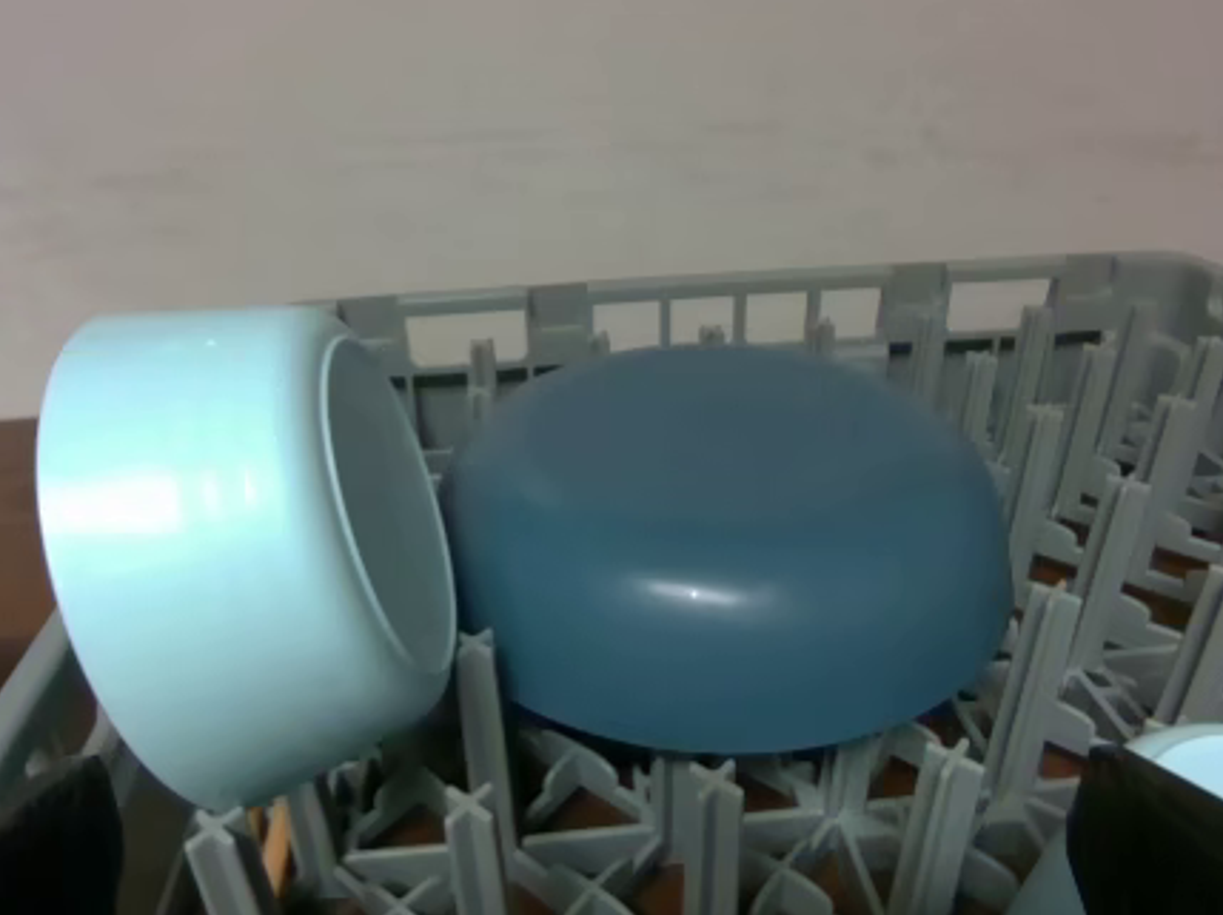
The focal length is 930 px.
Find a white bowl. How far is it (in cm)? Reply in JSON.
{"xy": [240, 511], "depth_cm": 16.5}
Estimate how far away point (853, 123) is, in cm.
57.0
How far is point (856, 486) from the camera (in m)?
0.273
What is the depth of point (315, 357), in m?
0.187
